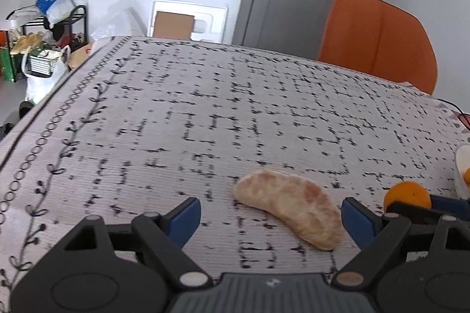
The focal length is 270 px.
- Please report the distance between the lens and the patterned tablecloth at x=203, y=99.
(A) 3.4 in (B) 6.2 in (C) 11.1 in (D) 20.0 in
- (C)
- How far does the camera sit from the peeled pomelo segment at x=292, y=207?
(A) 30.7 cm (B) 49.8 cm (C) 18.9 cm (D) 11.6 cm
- (C)
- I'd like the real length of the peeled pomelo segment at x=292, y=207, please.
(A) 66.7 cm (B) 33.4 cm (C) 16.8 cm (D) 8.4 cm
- (D)
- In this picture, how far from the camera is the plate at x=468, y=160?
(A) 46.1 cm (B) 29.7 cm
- (B)
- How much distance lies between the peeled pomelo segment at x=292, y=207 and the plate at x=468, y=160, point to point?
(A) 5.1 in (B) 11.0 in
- (B)
